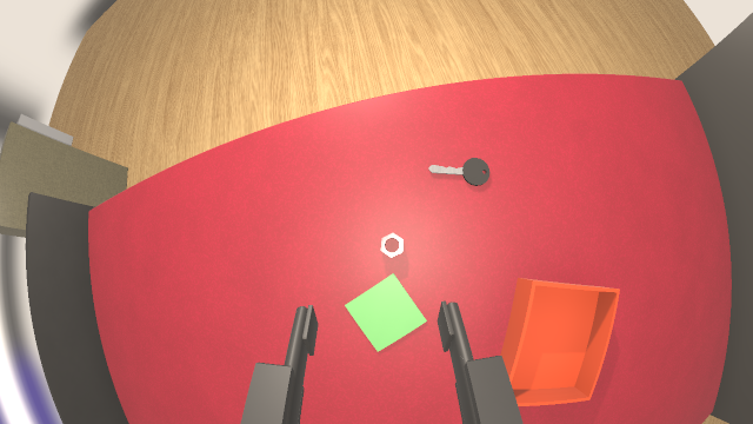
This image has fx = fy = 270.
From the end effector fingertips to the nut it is 104mm.
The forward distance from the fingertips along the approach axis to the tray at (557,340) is 19mm.
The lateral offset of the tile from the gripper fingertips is 9mm right.
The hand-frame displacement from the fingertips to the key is 89mm right, 25mm up and 138mm forward.
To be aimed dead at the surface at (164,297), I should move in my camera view down.
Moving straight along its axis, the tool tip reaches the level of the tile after 64mm.
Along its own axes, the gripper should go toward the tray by 182mm right and 101mm down.
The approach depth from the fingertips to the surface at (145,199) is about 172mm.
